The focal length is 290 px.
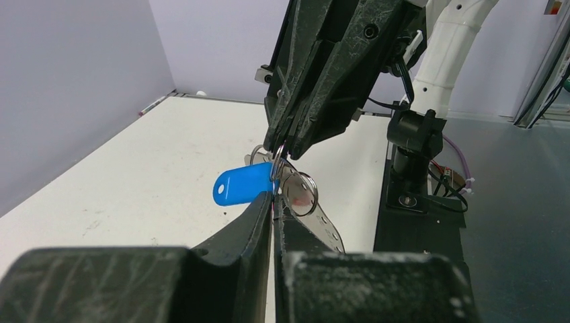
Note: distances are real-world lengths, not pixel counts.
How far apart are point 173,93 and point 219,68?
0.213 metres

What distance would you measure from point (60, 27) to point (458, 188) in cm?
91.6

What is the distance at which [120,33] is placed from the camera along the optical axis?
80.2 centimetres

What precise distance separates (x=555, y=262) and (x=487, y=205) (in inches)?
4.69

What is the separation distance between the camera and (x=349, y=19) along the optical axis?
0.163 meters

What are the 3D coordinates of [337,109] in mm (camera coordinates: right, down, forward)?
(32, -32, 169)

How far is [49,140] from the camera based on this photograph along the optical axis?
678mm

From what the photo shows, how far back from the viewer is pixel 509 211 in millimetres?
491

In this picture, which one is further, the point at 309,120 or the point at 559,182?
the point at 559,182

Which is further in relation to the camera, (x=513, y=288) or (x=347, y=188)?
(x=347, y=188)

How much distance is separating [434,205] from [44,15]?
0.883 metres

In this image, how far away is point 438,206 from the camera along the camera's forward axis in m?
0.506

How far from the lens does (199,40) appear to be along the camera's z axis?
0.892 meters

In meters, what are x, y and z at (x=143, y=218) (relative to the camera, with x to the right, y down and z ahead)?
(-0.263, 0.100, 0.544)

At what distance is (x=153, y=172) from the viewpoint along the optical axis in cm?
65.1

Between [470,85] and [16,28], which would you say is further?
[470,85]

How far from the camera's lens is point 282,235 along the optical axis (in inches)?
3.49
